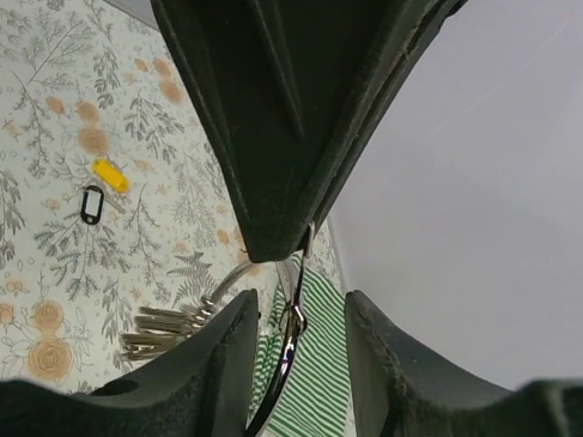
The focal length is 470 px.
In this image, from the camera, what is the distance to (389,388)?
0.079 metres

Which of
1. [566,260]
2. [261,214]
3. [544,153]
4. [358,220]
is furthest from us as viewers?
[358,220]

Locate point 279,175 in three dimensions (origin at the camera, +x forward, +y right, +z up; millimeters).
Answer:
(120, -3, 11)

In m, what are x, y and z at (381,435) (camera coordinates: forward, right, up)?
(0.087, 0.017, -0.041)

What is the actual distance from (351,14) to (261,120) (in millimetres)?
32

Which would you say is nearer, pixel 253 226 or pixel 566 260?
pixel 253 226

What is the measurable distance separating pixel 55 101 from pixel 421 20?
1.771 ft

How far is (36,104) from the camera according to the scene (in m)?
0.530

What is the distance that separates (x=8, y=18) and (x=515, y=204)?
71.7 cm

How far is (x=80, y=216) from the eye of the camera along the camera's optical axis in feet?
1.689

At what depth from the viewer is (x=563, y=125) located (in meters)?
0.688

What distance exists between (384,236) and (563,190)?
30.0 centimetres

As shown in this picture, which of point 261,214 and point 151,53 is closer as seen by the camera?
point 261,214

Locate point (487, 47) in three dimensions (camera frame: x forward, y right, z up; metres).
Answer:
(0.790, 0.331, 0.288)

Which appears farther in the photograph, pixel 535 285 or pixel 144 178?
pixel 535 285

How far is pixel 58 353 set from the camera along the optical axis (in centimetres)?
43.9

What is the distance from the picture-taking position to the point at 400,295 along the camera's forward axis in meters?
0.812

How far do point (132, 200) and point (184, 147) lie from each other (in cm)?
14.2

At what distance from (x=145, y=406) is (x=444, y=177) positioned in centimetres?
79.6

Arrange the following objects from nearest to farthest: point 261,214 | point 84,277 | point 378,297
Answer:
1. point 261,214
2. point 84,277
3. point 378,297

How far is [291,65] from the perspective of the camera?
0.372 feet

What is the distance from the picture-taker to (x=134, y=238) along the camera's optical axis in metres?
0.557

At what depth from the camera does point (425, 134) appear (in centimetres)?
83.7
